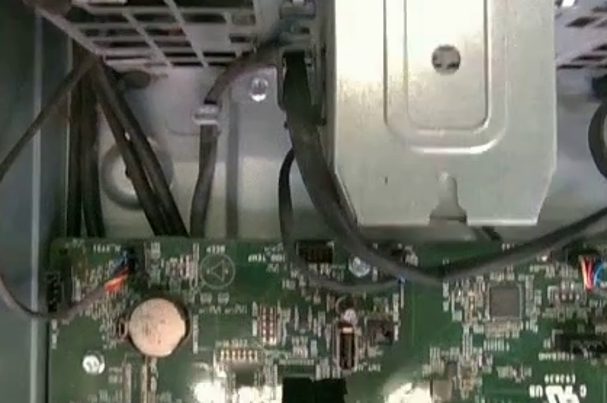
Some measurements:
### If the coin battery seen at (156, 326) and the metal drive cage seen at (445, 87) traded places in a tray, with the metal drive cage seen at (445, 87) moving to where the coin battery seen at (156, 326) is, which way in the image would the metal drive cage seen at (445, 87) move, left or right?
left

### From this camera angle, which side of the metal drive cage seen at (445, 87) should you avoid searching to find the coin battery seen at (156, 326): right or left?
right

